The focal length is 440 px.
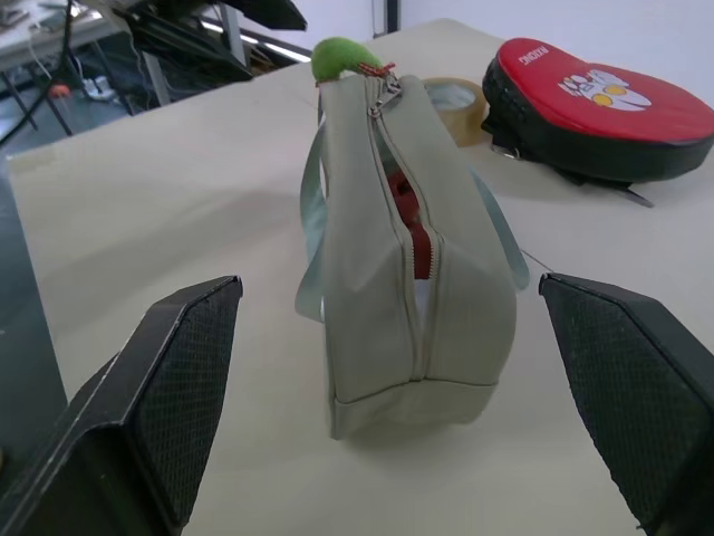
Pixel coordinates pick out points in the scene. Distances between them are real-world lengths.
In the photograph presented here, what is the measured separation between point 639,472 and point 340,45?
34.5 centimetres

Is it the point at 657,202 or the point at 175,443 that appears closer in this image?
the point at 175,443

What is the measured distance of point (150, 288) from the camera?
40.4 centimetres

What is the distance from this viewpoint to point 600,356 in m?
0.08

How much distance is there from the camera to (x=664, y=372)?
0.205 feet

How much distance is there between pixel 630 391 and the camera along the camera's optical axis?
2.76 inches

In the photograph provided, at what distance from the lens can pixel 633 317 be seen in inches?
2.80

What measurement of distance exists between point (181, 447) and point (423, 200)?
0.596 feet

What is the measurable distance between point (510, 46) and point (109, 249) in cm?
51.6

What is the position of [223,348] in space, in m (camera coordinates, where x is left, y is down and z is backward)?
(0.025, 0.016, -0.087)

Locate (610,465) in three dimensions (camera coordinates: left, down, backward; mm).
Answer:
(-45, 35, -76)

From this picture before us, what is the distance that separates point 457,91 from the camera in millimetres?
552

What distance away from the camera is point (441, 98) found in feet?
1.80

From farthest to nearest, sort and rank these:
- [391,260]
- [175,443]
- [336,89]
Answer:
1. [336,89]
2. [391,260]
3. [175,443]

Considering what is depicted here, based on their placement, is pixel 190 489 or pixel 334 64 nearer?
pixel 190 489

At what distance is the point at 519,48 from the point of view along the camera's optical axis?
533 millimetres

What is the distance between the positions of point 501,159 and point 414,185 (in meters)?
0.32

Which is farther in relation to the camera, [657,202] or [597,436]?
[657,202]

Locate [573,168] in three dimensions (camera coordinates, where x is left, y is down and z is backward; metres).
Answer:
(-0.228, -0.101, -0.449)

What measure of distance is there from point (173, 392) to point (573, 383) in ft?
0.25

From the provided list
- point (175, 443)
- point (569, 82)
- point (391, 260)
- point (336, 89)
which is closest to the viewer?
point (175, 443)

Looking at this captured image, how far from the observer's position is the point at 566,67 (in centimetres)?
50.6

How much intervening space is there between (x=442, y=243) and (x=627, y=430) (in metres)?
0.13
